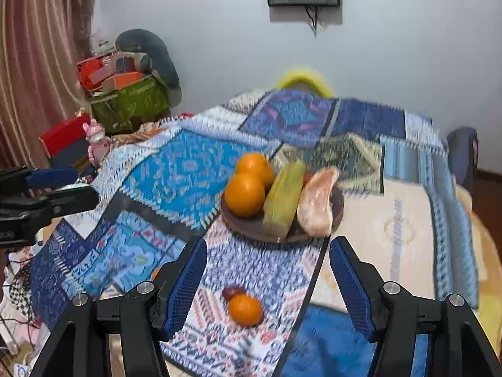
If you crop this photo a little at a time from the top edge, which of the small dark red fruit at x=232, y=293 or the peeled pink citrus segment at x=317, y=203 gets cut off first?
the peeled pink citrus segment
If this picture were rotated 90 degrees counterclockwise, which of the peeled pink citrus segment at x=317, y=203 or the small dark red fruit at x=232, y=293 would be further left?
the peeled pink citrus segment
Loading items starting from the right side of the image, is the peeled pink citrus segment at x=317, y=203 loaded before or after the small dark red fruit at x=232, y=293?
before
